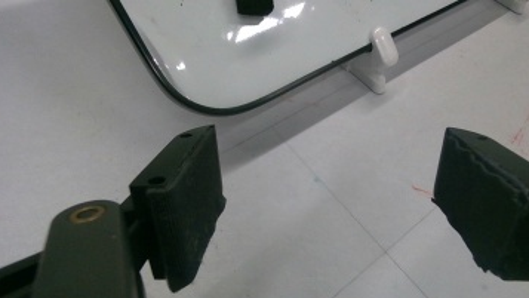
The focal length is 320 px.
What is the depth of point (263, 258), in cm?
14.5
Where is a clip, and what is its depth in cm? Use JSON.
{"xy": [381, 48], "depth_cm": 18.1}
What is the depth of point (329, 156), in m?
0.178
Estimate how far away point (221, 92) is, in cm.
14.6
